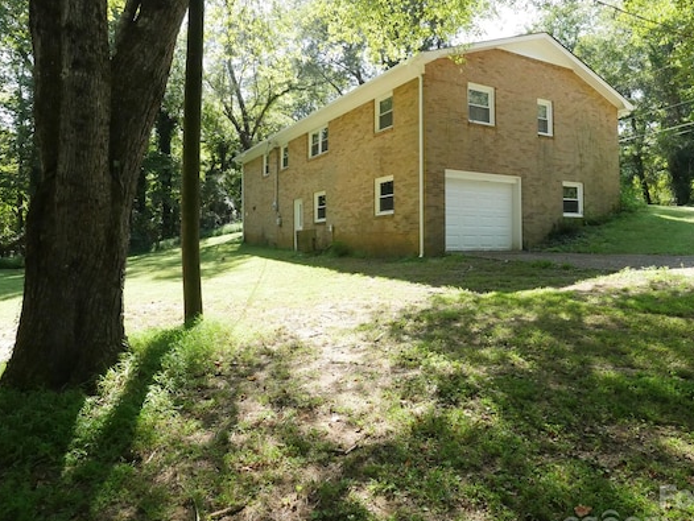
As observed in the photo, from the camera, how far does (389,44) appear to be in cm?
855

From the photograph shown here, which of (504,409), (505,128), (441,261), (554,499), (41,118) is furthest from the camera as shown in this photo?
(505,128)

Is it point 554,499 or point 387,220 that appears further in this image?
point 387,220

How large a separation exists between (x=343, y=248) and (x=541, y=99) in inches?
305

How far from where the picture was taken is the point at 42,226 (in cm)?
361

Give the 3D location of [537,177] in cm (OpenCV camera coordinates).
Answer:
(578, -252, 1348)

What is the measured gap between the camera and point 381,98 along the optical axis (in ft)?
44.0

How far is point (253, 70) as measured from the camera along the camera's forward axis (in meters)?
8.77

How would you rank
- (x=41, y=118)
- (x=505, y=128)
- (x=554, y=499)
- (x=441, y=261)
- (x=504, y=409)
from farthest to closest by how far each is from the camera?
(x=505, y=128) > (x=441, y=261) > (x=41, y=118) > (x=504, y=409) > (x=554, y=499)

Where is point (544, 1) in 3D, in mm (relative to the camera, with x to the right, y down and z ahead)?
(3586, -4698, 7974)

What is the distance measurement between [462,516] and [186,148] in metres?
4.28

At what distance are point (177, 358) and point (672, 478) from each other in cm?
361

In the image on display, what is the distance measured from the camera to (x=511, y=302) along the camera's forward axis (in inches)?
220

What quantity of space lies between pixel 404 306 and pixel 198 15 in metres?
3.94

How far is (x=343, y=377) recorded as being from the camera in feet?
12.2

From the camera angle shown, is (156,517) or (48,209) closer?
(156,517)

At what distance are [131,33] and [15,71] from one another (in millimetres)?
25459

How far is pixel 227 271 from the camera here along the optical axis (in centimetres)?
1312

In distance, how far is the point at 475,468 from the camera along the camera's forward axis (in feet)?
8.13

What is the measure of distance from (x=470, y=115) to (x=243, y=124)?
69.7 ft

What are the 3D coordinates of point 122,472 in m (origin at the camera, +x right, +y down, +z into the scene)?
(-1.26, 1.19, 2.71)

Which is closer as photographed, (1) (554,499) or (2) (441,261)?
(1) (554,499)

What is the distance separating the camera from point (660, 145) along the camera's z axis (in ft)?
91.9
